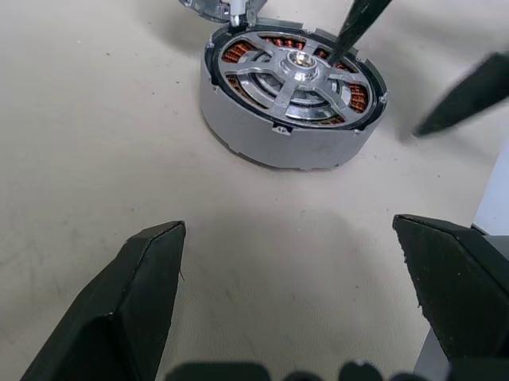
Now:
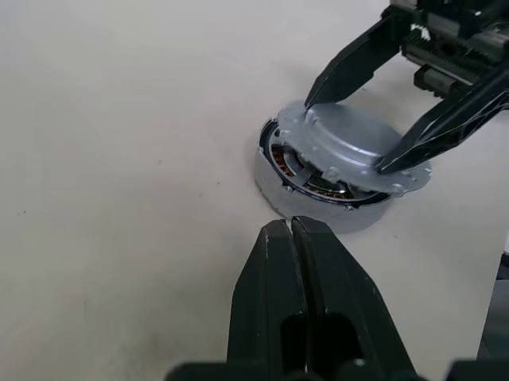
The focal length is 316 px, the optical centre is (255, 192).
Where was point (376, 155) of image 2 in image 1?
moved
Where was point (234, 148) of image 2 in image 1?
hidden
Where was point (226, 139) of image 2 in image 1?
hidden
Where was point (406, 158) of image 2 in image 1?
moved
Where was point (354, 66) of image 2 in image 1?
out of view
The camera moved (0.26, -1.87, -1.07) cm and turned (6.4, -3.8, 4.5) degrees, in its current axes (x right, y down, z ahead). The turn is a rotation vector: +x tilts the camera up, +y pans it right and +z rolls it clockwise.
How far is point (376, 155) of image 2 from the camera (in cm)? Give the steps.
Match in image 1: it moved, so can't triangulate
Depth by eye ~ 16.2 cm
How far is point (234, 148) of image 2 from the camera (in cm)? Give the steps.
Match in image 1: hidden, so can't triangulate
Depth by eye ~ 20.4 cm
